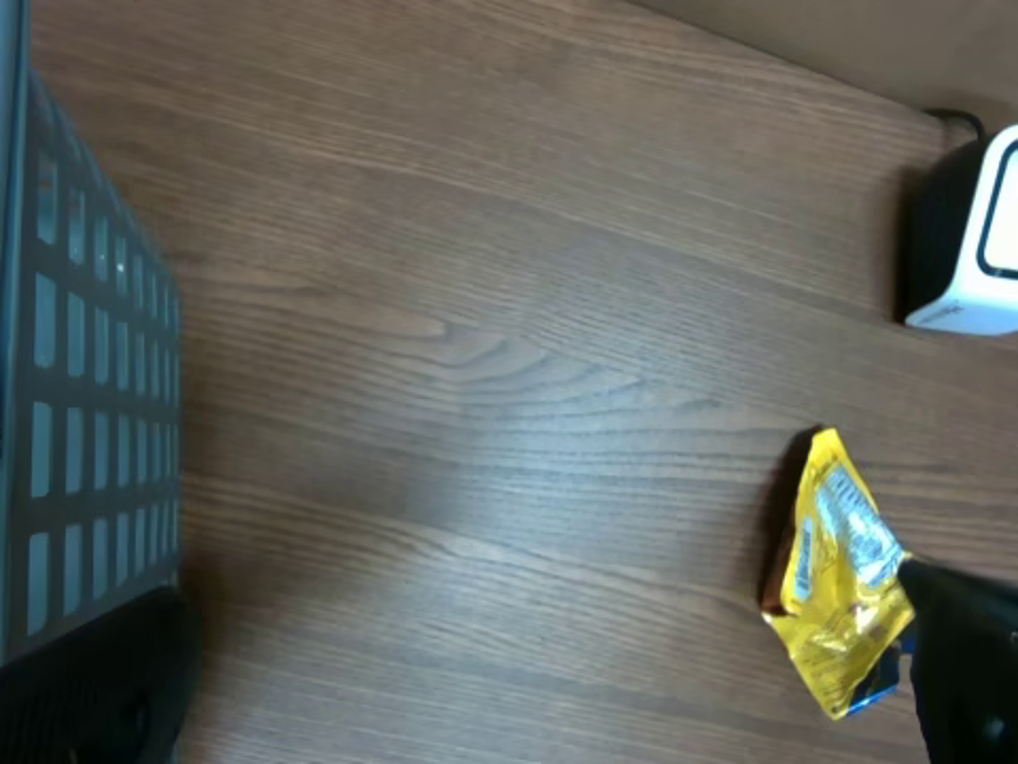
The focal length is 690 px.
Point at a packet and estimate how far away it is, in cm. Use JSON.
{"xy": [838, 578], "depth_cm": 43.1}
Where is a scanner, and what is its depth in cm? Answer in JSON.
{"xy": [999, 226], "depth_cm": 42.8}
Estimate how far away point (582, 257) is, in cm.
45.1
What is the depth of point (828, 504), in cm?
43.9
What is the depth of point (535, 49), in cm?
46.1
